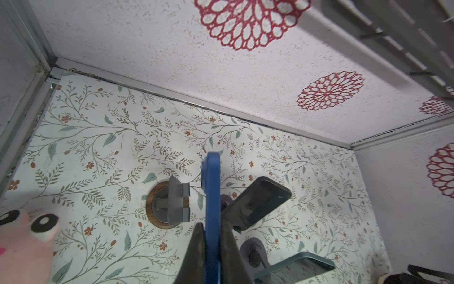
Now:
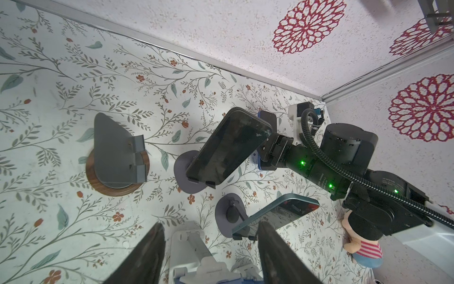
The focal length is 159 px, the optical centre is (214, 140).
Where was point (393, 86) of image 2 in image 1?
[430, 143]
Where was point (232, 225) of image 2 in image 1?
[254, 270]
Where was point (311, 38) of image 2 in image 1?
[333, 100]
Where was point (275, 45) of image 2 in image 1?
[299, 104]
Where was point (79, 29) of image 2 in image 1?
[151, 99]
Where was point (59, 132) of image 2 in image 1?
[132, 175]
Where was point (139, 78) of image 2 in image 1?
[187, 133]
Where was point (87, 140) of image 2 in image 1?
[148, 182]
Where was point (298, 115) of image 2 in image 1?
moved
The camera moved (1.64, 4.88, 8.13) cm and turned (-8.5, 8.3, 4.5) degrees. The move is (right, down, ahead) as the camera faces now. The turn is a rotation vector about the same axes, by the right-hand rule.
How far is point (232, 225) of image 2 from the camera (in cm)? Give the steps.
Same point in image 1: (254, 270)
Lens distortion: small, but non-square pixels can throw off triangulation
Depth by eye ≈ 35.3 cm
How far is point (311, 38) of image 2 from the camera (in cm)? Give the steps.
Same point in image 1: (333, 100)
Lens distortion: small, but non-square pixels can throw off triangulation
Depth by eye ≈ 46.5 cm
